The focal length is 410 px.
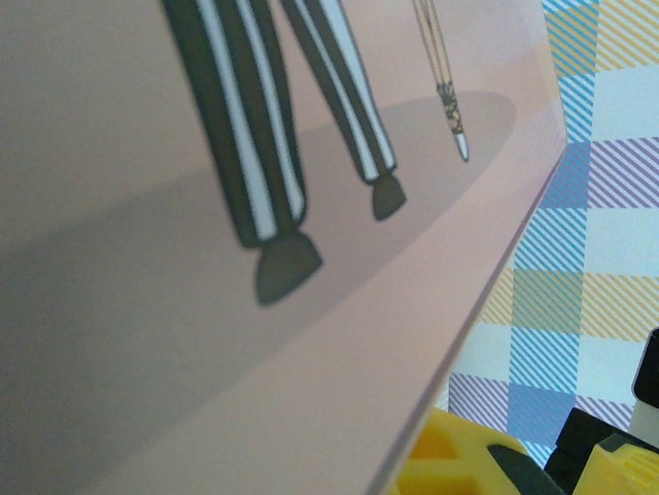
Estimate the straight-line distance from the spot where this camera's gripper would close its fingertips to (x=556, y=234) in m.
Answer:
0.568

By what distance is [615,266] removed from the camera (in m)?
0.527

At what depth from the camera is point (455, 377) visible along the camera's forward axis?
646mm

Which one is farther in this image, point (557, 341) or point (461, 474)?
point (557, 341)

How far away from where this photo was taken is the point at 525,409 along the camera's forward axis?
0.598 metres

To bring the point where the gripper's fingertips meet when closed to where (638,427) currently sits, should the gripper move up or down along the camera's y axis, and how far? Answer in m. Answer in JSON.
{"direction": "down", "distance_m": 0.055}

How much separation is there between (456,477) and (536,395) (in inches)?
24.93

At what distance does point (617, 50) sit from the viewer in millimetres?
505

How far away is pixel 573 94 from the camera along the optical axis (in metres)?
0.533

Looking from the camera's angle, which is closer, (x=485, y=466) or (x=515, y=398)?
(x=485, y=466)

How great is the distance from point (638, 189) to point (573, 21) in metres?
0.235

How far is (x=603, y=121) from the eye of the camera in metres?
0.519

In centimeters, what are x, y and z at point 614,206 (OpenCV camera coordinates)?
(37.9, -5.5, 52.2)

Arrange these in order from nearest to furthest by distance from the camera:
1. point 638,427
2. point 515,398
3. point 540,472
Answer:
point 540,472 < point 638,427 < point 515,398

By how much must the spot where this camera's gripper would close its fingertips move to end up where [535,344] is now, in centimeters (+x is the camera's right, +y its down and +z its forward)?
(30.8, 10.4, 49.0)

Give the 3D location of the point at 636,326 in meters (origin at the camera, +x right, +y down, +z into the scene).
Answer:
(0.409, 0.101, 0.521)

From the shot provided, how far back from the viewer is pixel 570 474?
20.2cm

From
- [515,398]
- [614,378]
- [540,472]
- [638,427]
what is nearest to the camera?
[540,472]

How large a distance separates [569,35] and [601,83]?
76 millimetres

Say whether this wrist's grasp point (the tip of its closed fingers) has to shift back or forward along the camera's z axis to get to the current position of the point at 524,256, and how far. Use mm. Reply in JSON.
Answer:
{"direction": "forward", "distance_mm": 487}

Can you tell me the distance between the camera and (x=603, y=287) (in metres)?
0.535

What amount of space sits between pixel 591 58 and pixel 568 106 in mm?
62

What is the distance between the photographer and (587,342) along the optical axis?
1.806 feet

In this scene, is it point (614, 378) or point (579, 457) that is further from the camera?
point (614, 378)

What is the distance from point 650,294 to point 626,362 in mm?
96

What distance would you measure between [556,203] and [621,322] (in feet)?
0.580

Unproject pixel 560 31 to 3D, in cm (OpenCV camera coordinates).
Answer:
(31.6, -28.9, 53.3)
